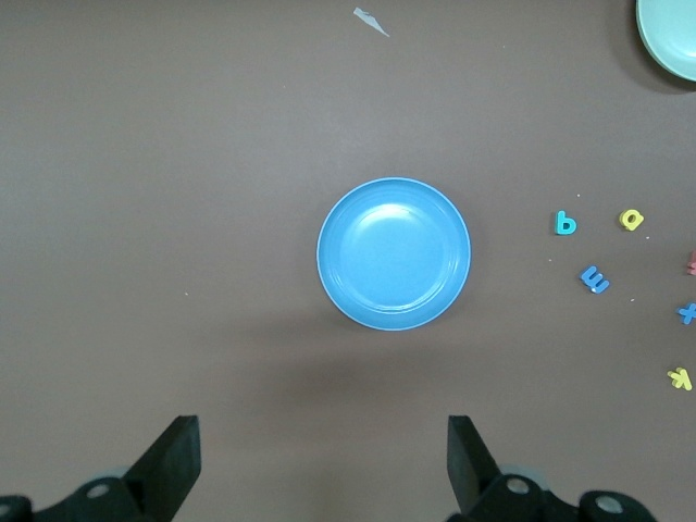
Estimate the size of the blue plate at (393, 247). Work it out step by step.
Actual size ≈ 19.7 cm
Opposite edges: (339, 308), (447, 200)
Size in the image = √((447 - 339)² + (308 - 200)²) = 153 px
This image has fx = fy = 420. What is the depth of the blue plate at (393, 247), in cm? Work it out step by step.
Depth = focal length × actual size / size in the image = 420 × 19.7 / 153 = 54.1 cm
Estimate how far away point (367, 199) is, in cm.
54.4
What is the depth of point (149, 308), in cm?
57.1
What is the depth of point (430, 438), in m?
0.597
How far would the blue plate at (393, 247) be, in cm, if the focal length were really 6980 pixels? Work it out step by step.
Depth = focal length × actual size / size in the image = 6980 × 19.7 / 153 = 898.7 cm
